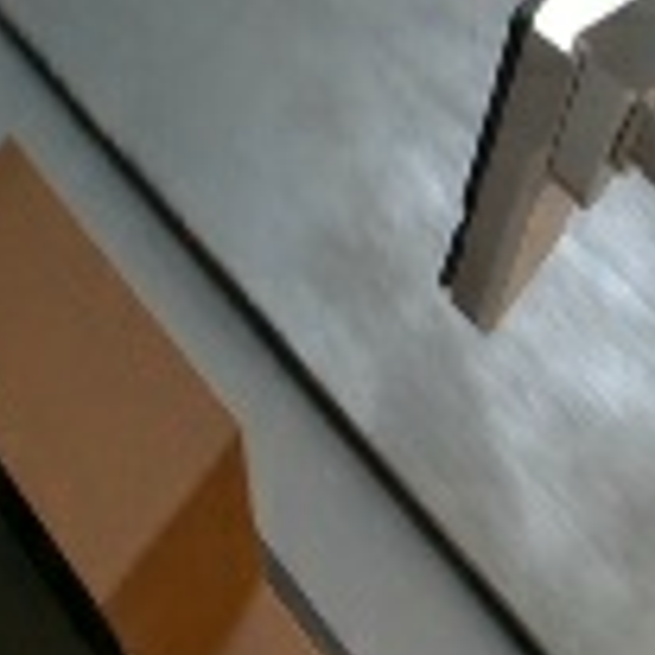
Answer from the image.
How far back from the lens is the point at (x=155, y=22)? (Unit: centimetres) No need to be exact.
47cm
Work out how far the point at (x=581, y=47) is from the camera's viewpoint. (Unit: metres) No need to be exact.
0.10m
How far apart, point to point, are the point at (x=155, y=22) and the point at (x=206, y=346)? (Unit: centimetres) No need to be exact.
15cm
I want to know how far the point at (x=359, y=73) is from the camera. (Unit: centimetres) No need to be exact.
47cm
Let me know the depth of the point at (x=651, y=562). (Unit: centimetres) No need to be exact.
39cm
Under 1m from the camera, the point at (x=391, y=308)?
Yep
